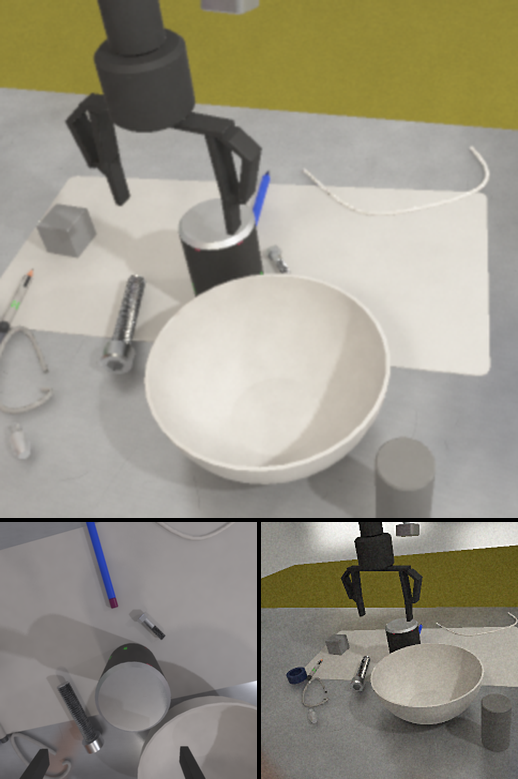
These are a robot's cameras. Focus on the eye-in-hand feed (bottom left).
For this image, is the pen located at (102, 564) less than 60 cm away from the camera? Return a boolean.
True
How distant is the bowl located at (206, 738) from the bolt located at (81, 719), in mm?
About 203 mm.
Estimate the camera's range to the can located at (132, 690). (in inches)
About 7.0 in.
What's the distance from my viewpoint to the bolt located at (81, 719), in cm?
About 28.0 cm.
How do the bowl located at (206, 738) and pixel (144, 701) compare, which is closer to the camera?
Pixel (144, 701).
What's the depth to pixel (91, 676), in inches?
About 11.5 in.
